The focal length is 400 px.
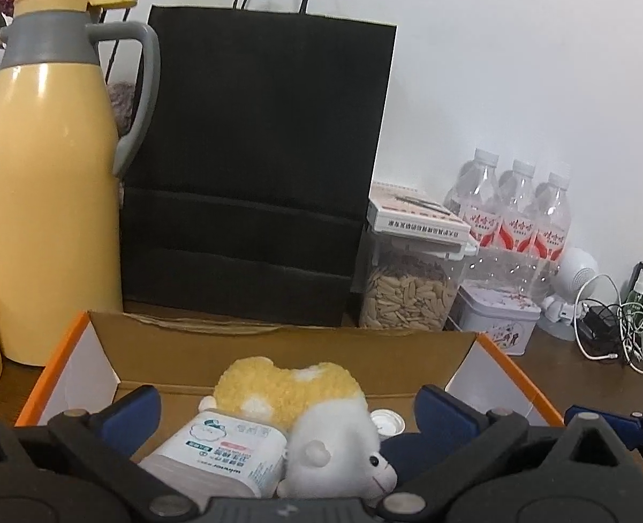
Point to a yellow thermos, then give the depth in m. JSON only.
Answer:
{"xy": [45, 201], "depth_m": 0.237}

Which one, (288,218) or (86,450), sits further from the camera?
(288,218)

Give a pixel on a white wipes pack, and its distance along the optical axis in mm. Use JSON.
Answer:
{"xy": [219, 450], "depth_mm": 184}

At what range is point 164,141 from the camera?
368 millimetres

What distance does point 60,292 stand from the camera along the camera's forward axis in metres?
0.263

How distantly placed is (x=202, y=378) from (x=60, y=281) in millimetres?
137

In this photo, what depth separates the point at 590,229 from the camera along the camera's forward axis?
1.778 feet

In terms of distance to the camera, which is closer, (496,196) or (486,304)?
(486,304)

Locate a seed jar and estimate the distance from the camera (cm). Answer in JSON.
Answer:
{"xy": [408, 285], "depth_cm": 41.1}

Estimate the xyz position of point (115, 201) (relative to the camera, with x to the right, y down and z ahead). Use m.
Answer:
(-0.171, -0.053, 0.302)

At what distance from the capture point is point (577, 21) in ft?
1.387

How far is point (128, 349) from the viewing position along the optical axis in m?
0.264

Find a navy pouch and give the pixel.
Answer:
[403, 450]

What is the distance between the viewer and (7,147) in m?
0.212

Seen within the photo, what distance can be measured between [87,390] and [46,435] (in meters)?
0.175

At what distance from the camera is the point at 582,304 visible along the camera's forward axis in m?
0.540

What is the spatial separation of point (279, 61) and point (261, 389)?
0.961 ft

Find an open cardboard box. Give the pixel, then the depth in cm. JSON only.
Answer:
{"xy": [272, 352], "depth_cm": 29.0}

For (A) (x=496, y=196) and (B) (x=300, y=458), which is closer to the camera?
(B) (x=300, y=458)

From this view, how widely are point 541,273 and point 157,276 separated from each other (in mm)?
500

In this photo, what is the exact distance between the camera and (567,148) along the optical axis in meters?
0.494

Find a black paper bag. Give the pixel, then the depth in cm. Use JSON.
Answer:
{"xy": [258, 166], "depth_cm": 38.1}

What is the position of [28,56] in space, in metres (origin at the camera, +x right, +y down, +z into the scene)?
(-0.211, -0.159, 0.208)
